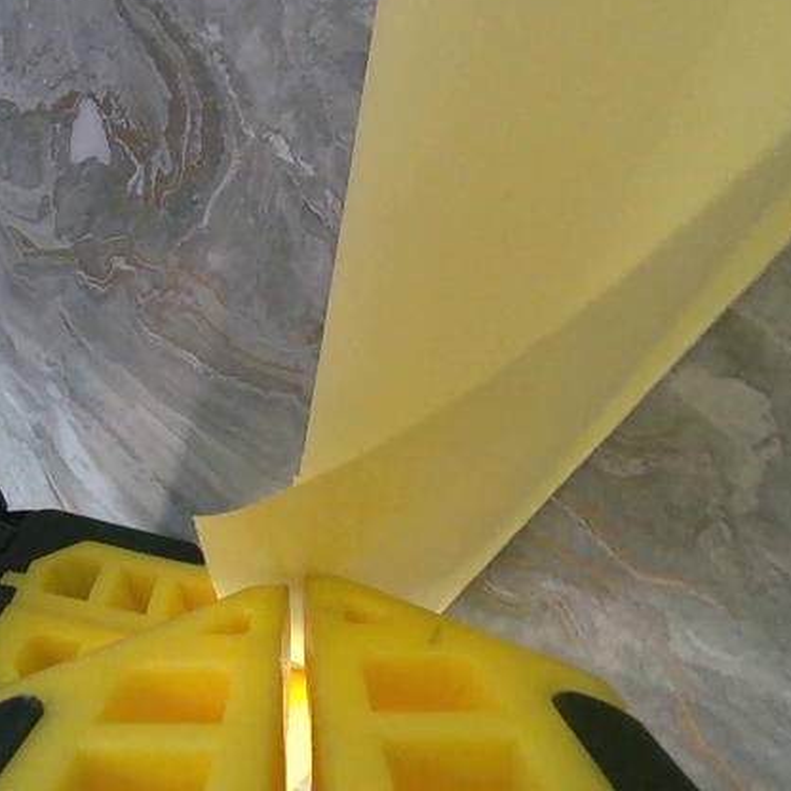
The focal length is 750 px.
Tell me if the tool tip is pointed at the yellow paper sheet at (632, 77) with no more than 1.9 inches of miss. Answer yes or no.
no
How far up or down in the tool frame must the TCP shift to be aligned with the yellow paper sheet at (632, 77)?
Move 2.4 inches up.
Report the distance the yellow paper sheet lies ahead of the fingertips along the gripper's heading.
I'd say 1.3 inches.
